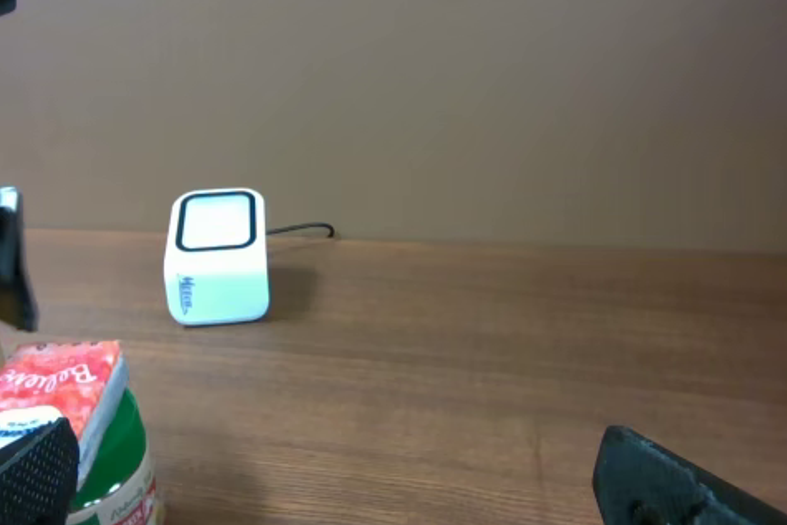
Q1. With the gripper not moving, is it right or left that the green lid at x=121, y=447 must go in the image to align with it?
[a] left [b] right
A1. b

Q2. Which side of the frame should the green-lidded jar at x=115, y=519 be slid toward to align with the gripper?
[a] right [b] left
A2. a

